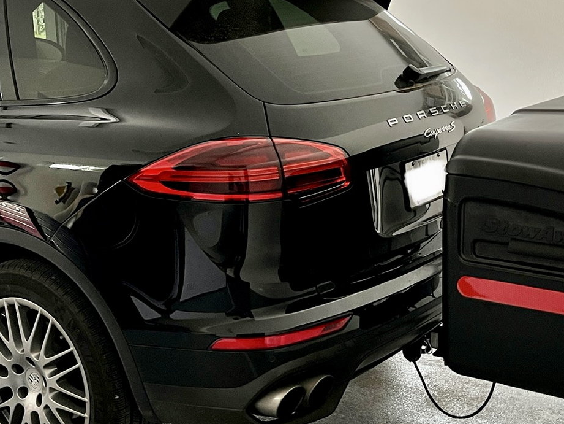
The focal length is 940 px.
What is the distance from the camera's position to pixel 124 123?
237 cm

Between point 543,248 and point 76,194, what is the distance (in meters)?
1.16

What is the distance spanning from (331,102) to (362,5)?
659 millimetres

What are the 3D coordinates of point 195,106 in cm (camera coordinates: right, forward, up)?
(-21, 230, 26)

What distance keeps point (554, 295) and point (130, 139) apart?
3.55 feet

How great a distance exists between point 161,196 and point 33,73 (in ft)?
2.02

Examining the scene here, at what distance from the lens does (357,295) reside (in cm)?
240

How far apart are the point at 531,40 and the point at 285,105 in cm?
687

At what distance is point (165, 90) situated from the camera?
2352mm

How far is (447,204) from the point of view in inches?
90.2

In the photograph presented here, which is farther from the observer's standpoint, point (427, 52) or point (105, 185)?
point (427, 52)

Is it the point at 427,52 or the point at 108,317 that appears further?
the point at 427,52

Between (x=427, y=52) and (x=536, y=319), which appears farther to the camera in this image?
(x=427, y=52)

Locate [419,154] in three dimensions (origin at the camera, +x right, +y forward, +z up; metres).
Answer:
(0.37, 2.59, 0.16)

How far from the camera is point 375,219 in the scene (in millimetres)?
2442

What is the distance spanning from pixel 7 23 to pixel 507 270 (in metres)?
1.55

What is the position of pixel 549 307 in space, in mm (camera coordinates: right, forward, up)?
(611, 2167, -218)

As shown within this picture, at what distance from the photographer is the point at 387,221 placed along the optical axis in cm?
248

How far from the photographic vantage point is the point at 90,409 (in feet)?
8.27

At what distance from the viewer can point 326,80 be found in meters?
2.52

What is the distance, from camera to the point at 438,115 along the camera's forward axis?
9.01ft
